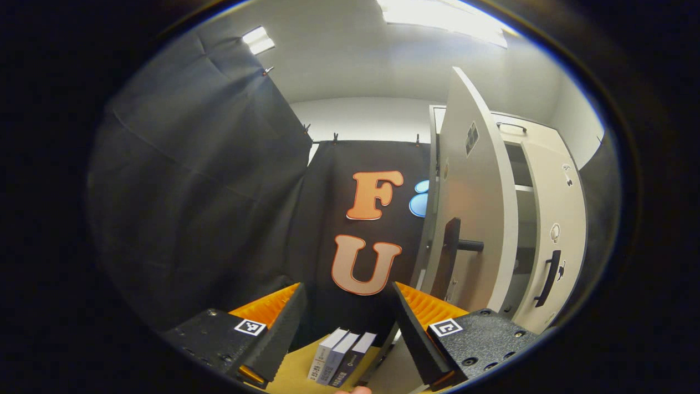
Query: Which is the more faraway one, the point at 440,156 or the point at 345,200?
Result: the point at 345,200
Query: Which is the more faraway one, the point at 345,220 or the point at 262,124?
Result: the point at 345,220
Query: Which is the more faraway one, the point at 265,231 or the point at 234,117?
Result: the point at 265,231
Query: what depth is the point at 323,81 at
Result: 195.5cm
